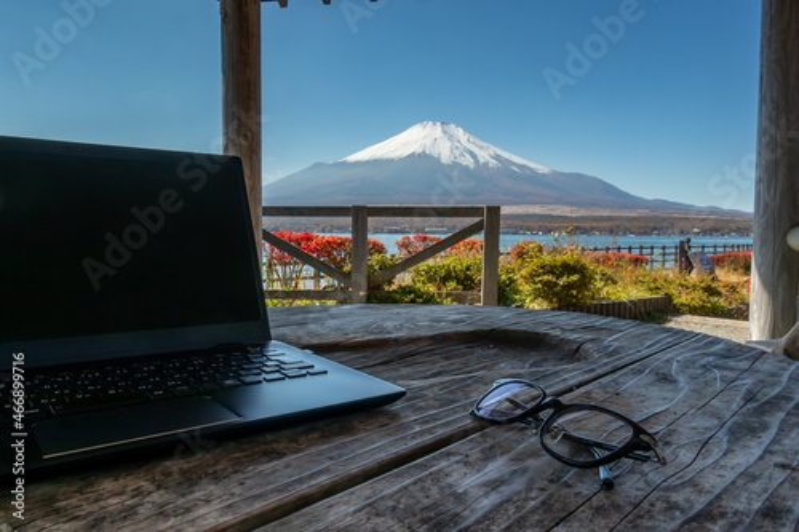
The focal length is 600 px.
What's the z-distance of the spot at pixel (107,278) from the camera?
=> roughly 401 mm
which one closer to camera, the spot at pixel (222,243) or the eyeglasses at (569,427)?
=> the eyeglasses at (569,427)
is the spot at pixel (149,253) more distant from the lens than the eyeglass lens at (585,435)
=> yes
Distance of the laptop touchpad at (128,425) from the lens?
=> roughly 325 mm
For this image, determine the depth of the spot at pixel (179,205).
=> roughly 428 mm
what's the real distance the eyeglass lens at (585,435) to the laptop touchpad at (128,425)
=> roughly 253 mm
